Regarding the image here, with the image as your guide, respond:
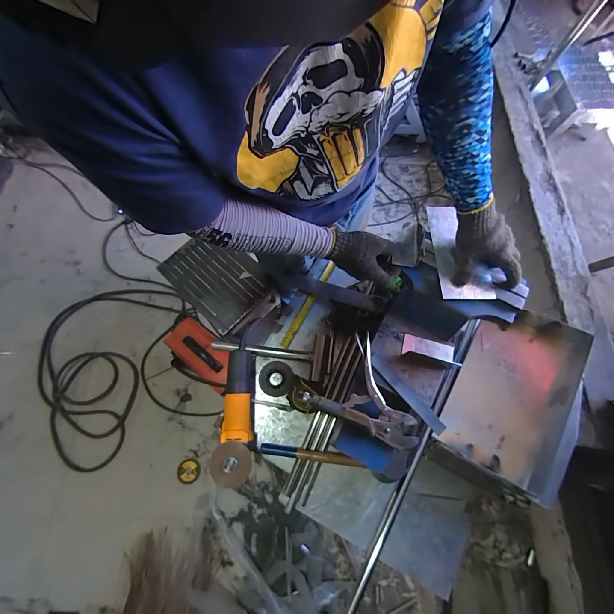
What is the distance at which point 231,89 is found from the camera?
22.9cm

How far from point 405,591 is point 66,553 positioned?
1253mm

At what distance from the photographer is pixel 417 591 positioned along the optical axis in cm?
101.9

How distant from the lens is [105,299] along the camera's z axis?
53.49 inches

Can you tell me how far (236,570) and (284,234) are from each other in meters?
1.181

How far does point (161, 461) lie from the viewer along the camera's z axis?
3.729ft

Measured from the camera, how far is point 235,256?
1015 mm

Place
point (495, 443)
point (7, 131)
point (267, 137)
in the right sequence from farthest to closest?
point (7, 131)
point (495, 443)
point (267, 137)

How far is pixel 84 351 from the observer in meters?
1.279

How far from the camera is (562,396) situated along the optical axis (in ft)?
2.097

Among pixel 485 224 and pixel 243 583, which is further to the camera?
pixel 243 583

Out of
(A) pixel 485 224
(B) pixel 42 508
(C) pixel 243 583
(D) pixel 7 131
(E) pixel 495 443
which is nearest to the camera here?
(A) pixel 485 224

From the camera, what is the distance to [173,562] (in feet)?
3.261

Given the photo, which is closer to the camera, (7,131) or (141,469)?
(141,469)

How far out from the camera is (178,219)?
37.0 cm

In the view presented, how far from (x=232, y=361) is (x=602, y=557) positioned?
1.265m

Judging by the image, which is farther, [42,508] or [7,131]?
[7,131]

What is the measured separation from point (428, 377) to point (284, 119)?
1.638ft

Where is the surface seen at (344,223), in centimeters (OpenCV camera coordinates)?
(8.7, -19.2, 67.1)

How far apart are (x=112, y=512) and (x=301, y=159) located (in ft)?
4.358

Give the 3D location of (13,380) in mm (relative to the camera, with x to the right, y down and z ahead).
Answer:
(-1301, 324, 1292)

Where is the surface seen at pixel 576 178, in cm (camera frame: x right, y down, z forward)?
(119.4, -56.7, 129.3)

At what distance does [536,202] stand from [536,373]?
30.98 inches
